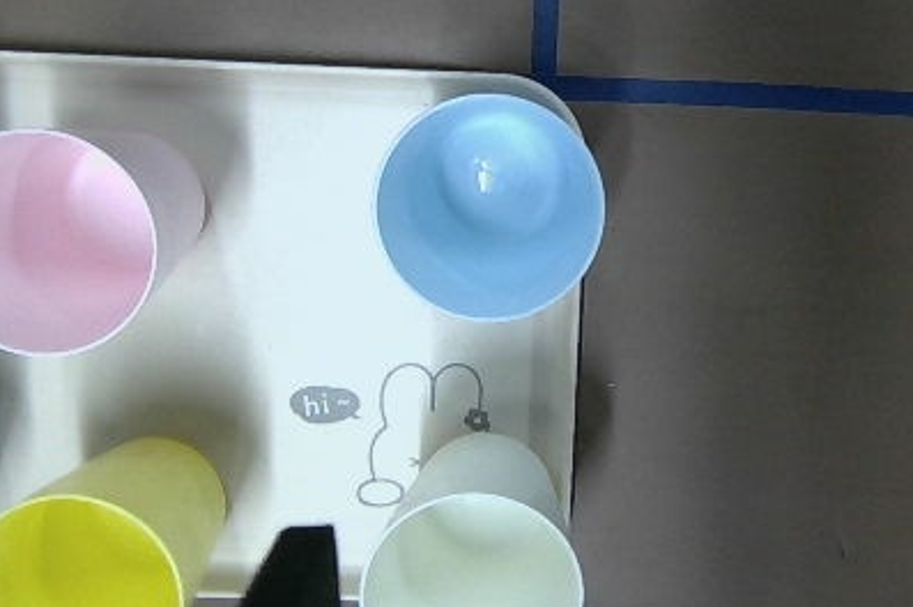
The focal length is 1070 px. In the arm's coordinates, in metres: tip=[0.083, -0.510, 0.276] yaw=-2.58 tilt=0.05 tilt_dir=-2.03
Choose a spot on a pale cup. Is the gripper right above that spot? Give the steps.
Pale cup: at (470, 596)
Going straight down, the gripper lands at: (594, 243)
Gap right in the picture ≈ -0.054 m
Gap up in the picture ≈ -0.138 m
Picture right, in the arm's axes = (cos(yaw), sin(yaw)) = (cos(-2.58), sin(-2.58)) = (-0.846, -0.533)
Picture up, in the arm's axes = (-sin(yaw), cos(yaw)) = (0.533, -0.846)
Move = gap right × picture right + gap up × picture up = -0.054 × (-0.846, -0.533) + (-0.138) × (0.533, -0.846) = (-0.028, 0.146) m
Target = tip + move = (0.083, -0.510) + (-0.028, 0.146) = (0.055, -0.364) m
Distance to move = √((-0.028)² + 0.146²) = 0.149 m
Lined up (within 0.02 m)? 0.149 ≥ 0.02, so no
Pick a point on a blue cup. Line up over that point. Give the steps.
Blue cup: at (488, 210)
Going straight down, the gripper lands at: (594, 243)
Gap right in the picture ≈ -0.043 m
Gap up in the picture ≈ 0.015 m
Picture right, in the arm's axes = (cos(yaw), sin(yaw)) = (cos(-2.58), sin(-2.58)) = (-0.846, -0.533)
Picture up, in the arm's axes = (-sin(yaw), cos(yaw)) = (0.533, -0.846)
Move = gap right × picture right + gap up × picture up = -0.043 × (-0.846, -0.533) + 0.015 × (0.533, -0.846) = (0.044, 0.010) m
Target = tip + move = (0.083, -0.510) + (0.044, 0.010) = (0.127, -0.500) m
Distance to move = √(0.044² + 0.010²) = 0.045 m
Lined up already (within 0.02 m)? 0.045 ≥ 0.02, so no
